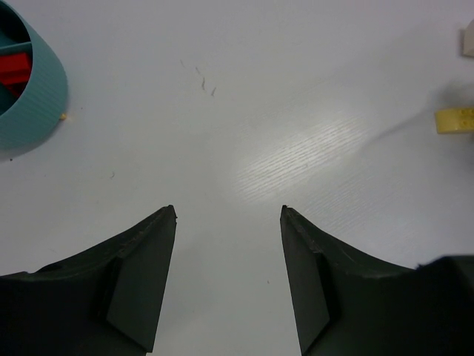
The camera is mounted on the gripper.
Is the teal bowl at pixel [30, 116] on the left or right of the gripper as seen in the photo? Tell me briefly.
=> Left for the teal bowl.
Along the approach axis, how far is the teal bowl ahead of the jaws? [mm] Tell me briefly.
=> 162 mm ahead.
